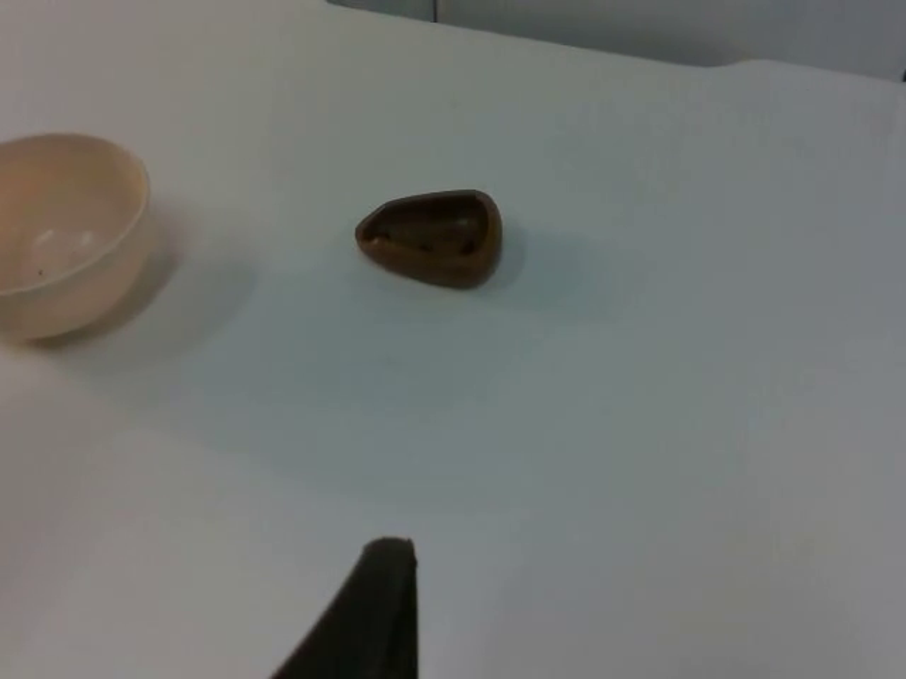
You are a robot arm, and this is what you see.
Operator: What is the distance between the camera and the bowl located at [64, 234], in meters? A rough figure will do.
Robot: 0.58 m
